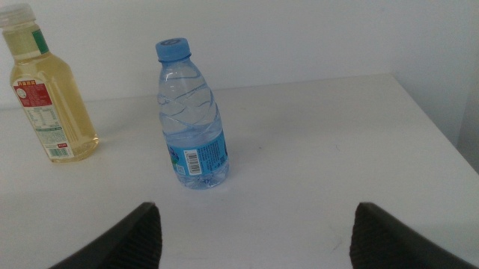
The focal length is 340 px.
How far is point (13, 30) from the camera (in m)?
0.39
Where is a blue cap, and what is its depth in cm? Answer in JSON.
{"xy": [172, 48], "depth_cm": 31.4}
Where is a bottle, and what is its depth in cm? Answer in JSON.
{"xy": [42, 81], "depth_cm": 41.7}
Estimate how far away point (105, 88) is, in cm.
66.7
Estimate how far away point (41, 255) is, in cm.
33.5
